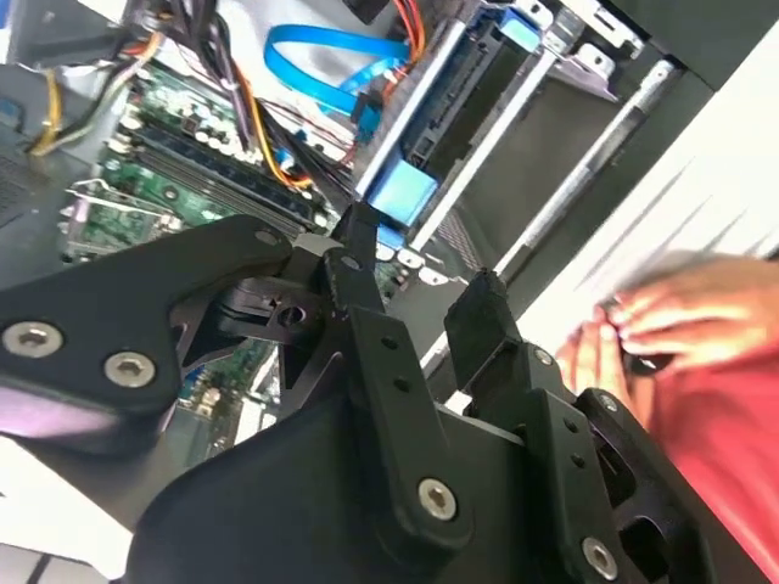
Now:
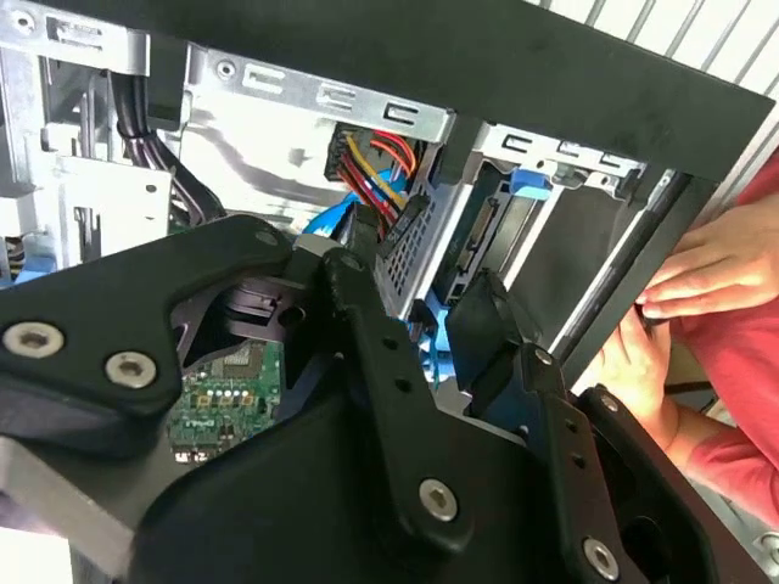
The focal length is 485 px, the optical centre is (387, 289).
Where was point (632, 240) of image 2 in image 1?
[614, 140]
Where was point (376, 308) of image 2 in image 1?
on the gripper
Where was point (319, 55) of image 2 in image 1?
out of view
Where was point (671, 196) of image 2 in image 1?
[662, 93]
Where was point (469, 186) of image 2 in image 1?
[461, 25]
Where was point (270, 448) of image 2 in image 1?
on the gripper
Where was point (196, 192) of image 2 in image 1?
out of view
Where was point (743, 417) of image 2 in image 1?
hidden
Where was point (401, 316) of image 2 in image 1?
[361, 177]
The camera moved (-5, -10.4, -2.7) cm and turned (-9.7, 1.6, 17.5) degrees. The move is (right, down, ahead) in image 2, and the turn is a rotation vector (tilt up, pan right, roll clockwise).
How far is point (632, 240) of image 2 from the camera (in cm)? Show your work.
In image 1: (614, 140)
Lens distortion: small
Corrected for the turn = (614, 140) rotated by (9.7, -1.6, -17.5) degrees = (544, -18)
Parallax in y = -18 - 240 = -258 px
Pixels from centre = -18 - 289 = -307 px
Depth = (focal length * move down - pixels from centre * move ahead) / parallax = (485 * (-10.4) - (-307) * (-2.7)) / (-258) = (-5044 - 828.9) / (-258) = -5872.9 / (-258) = 22.8 cm
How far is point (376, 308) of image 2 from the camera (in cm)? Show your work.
In image 1: it moves with the camera, so can't triangulate
Depth by eye ~ 10.0 cm
